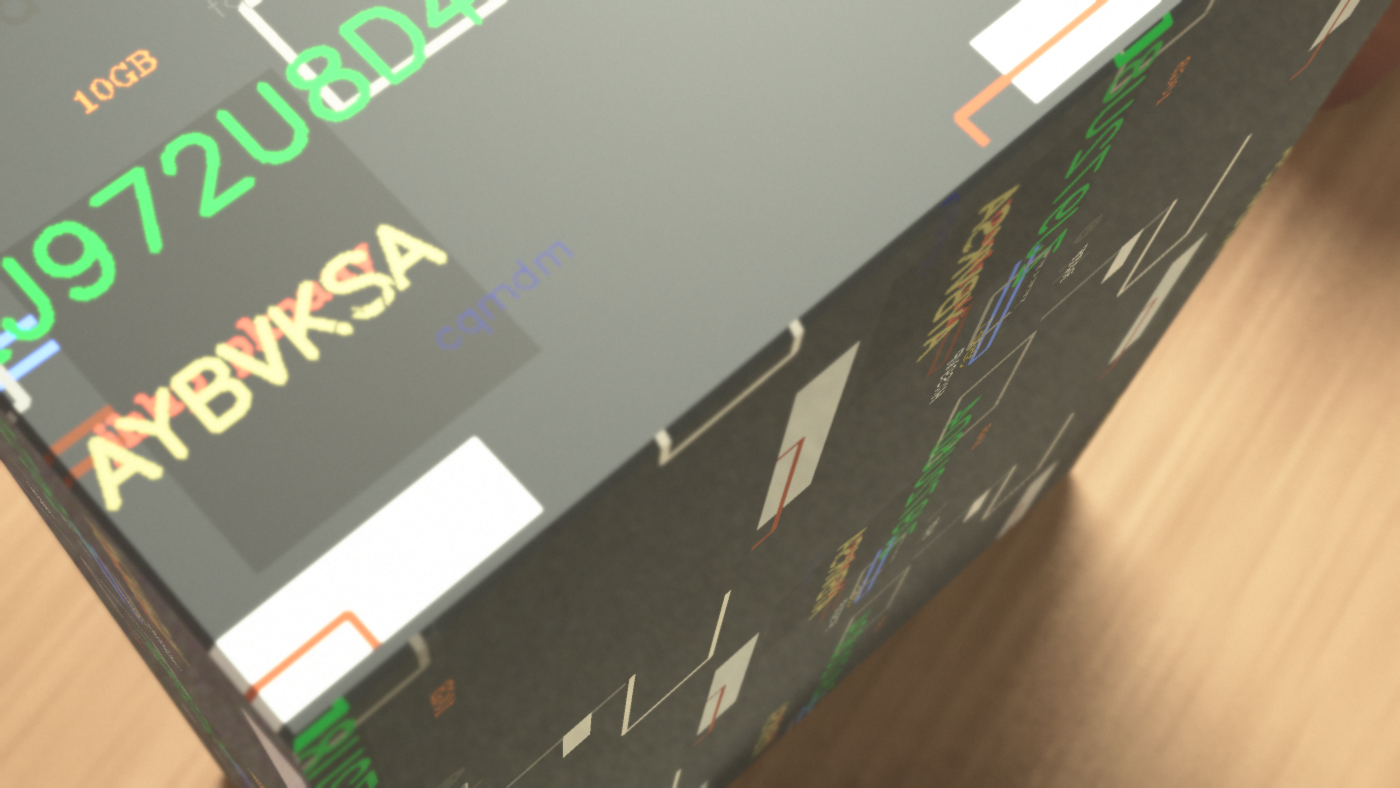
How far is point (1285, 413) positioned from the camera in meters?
0.385

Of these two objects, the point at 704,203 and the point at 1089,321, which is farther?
the point at 1089,321

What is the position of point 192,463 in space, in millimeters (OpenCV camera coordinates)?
(-36, 5, 136)

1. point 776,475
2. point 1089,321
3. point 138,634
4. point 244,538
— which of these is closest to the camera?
point 244,538

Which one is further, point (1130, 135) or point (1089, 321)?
point (1089, 321)

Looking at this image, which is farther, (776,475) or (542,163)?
(776,475)

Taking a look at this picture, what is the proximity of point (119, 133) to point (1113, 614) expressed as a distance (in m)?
0.258

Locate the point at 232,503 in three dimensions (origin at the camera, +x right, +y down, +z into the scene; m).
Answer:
(-0.033, 0.008, 0.136)

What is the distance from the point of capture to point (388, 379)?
140 mm

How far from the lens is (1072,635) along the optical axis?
363 millimetres

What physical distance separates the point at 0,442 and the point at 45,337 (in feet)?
0.132

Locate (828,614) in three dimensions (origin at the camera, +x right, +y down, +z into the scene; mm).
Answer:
(18, 31, 273)

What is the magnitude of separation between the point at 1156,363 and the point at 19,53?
0.279 m

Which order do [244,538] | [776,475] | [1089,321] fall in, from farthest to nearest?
[1089,321]
[776,475]
[244,538]

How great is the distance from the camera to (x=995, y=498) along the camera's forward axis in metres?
0.317

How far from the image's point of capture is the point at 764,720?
0.312 m

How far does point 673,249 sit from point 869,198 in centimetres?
1.6

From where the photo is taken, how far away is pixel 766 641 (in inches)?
9.81

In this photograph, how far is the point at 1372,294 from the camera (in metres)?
0.397

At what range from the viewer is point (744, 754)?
0.328 m

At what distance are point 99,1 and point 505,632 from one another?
5.8 centimetres

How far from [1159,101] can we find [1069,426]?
0.477 ft

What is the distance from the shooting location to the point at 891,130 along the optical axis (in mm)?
151
